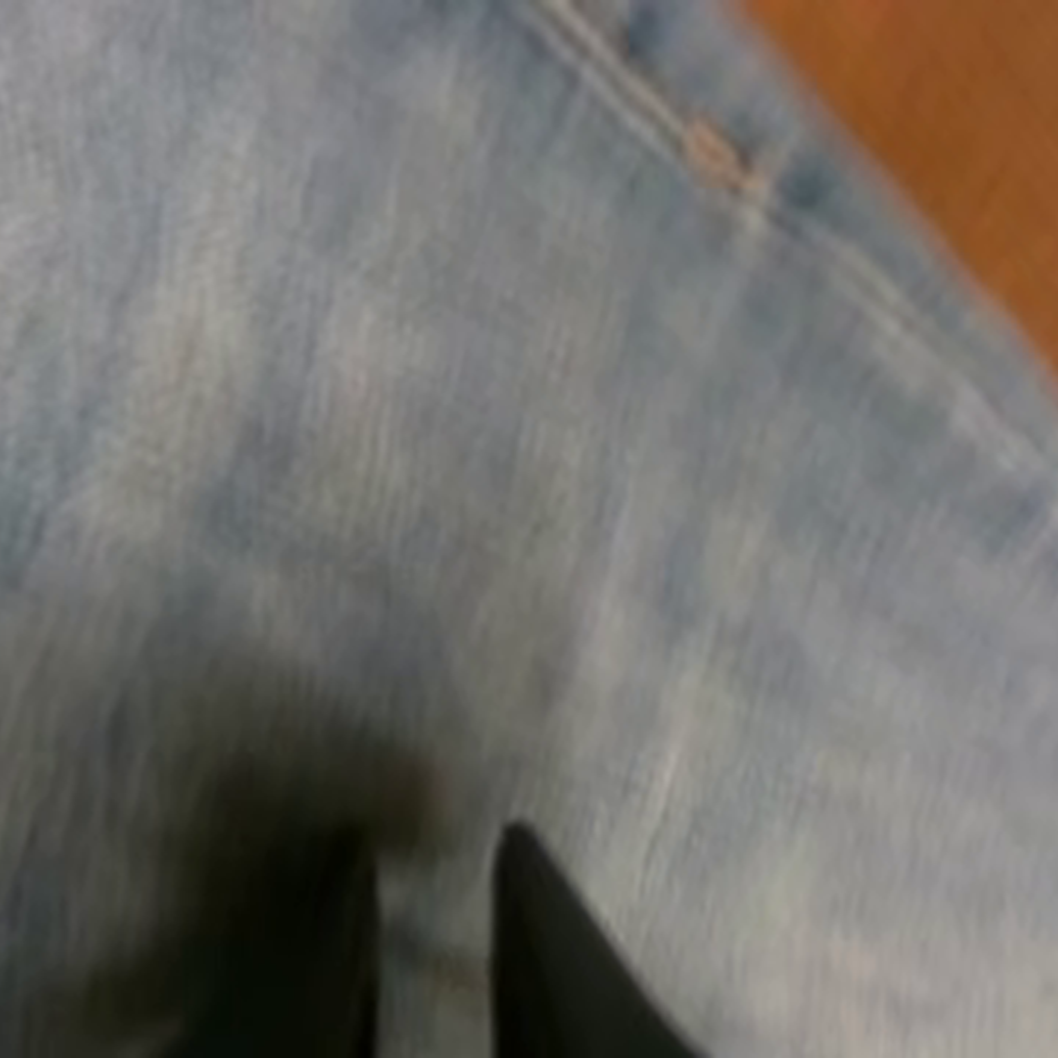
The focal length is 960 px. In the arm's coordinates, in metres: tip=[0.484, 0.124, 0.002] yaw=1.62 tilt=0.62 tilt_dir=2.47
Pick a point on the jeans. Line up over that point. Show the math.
Jeans: pixel (248, 421)
Going straight down, the gripper lands at: (383, 830)
Offset right in the picture ~ -0.016 m
Offset up in the picture ~ 0.045 m
Picture right, in the arm's axes = (cos(yaw), sin(yaw)) = (cos(1.62), sin(1.62)) = (-0.049, 0.999)
Picture up, in the arm's axes = (-sin(yaw), cos(yaw)) = (-0.999, -0.049)
Move = offset right * picture right + offset up * picture up = -0.016 * (-0.049, 0.999) + 0.045 * (-0.999, -0.049) = (-0.044, -0.018) m
Goal = tip + move = (0.484, 0.124) + (-0.044, -0.018) = (0.440, 0.106) m
Length of the move = sqrt((-0.044)**2 + (-0.018)**2) = 0.048 m
Lined up already (within 0.02 m)? 0.048 >= 0.02, so no
